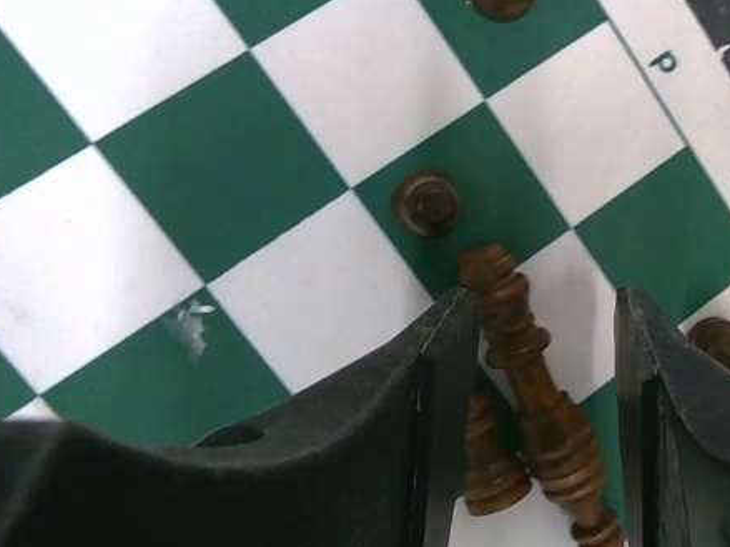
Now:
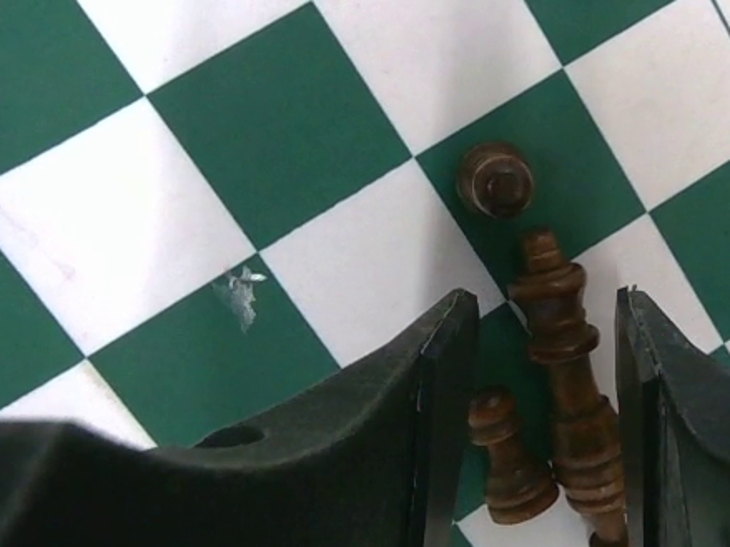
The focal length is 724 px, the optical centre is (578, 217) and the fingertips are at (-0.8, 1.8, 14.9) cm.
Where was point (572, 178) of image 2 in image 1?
[499, 200]
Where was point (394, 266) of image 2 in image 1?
[338, 291]
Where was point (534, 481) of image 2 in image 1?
[507, 473]
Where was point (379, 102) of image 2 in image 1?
[316, 139]
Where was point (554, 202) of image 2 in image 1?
[484, 221]
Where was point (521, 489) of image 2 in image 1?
[494, 481]
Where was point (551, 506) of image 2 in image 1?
[524, 497]
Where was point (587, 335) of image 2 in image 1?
[538, 336]
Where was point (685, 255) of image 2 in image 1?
[610, 265]
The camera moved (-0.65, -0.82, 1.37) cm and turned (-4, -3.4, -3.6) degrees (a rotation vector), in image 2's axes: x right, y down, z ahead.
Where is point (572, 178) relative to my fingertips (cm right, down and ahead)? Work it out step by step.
In image 1: (499, 200)
Lens distortion: small
Corrected for the turn = (499, 200) rotated by (4, 3.4, 3.6) degrees = (545, 146)
Shift in y = 146 - 178 = -32 px
Pixels from centre = 146 - 217 = -71 px
Depth = (focal length · move down - pixels from centre · move ahead) / shift = (724 · (-0.82) - (-71) · 1.37) / (-32) = (-593.68 - (-97.27)) / (-32) = -496.41 / (-32) = 15.5 cm
Right of the camera = (x - centre x) · depth / focal length = (572 - 578) · 15.5 / 724 = -0.1 cm
Down from the camera = (y - centre y) · depth / focal length = (178 - 217) · 15.5 / 724 = -0.8 cm
From the fingertips = (right, down, depth) - fingertips = (-0.1, -0.8, 15.5) - (-0.8, 1.8, 14.9) = (0.7, -2.6, 0.6) cm
Would closing now pinch that exact spot? no
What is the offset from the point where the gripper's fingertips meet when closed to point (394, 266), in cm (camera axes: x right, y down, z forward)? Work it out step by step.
In image 1: (338, 291)
Lens distortion: small
Corrected for the turn = (338, 291) rotated by (4, 3.4, 3.6) degrees = (383, 226)
Shift in y = 226 - 266 = -40 px
Pixels from centre = 226 - 217 = 9 px
Depth = (focal length · move down - pixels from centre · move ahead) / shift = (724 · (-0.82) - 9 · 1.37) / (-40) = (-593.68 - 12.33) / (-40) = -606.01 / (-40) = 15.2 cm
Right of the camera = (x - centre x) · depth / focal length = (394 - 578) · 15.2 / 724 = -3.9 cm
Down from the camera = (y - centre y) · depth / focal length = (266 - 217) · 15.2 / 724 = 1.0 cm
From the fingertips = (right, down, depth) - fingertips = (-3.9, 1.0, 15.2) - (-0.8, 1.8, 14.9) = (-3.1, -0.8, 0.3) cm
Would closing now pinch that exact spot? maybe
